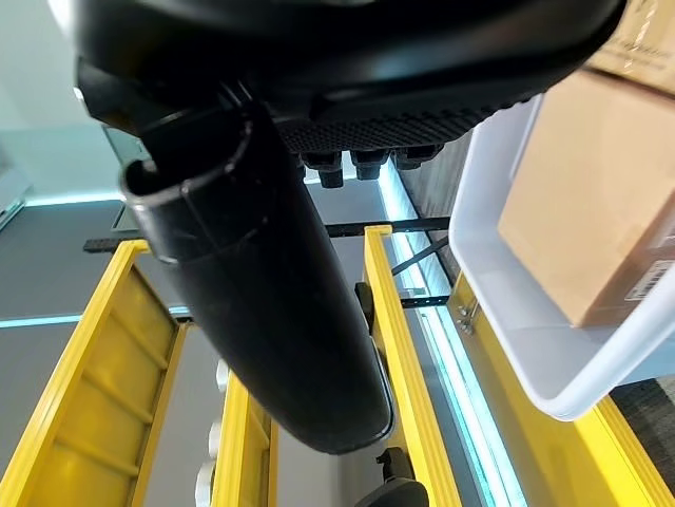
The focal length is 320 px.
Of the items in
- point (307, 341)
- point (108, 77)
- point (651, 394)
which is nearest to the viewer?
point (108, 77)

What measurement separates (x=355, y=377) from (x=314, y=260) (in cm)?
3.3

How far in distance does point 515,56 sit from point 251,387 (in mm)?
83

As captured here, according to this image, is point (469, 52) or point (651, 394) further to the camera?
point (651, 394)

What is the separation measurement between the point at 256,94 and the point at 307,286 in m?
0.035

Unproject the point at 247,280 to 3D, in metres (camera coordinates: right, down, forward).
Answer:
(-0.017, 0.003, 0.060)

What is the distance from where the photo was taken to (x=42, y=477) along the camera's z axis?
55.7 cm

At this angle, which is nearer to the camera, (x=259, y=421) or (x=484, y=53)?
(x=484, y=53)

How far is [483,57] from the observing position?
48 millimetres

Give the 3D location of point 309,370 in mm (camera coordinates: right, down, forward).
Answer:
(-6, 24, 72)

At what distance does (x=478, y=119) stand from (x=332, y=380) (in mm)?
65

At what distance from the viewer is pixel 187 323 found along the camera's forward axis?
120.5 centimetres

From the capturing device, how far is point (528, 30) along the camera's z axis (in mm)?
45

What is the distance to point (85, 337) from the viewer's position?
2.276 ft

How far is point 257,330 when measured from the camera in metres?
0.065

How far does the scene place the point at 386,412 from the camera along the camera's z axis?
9.0cm

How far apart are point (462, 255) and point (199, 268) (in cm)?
64.2

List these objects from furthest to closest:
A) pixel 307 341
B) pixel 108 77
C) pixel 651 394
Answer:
pixel 651 394, pixel 307 341, pixel 108 77

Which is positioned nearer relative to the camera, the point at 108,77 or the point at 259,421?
the point at 108,77

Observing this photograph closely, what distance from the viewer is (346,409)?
80mm

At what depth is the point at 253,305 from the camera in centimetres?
6.2

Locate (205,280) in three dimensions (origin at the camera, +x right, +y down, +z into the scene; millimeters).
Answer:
(-25, 3, 60)

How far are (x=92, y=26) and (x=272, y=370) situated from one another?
0.065 m
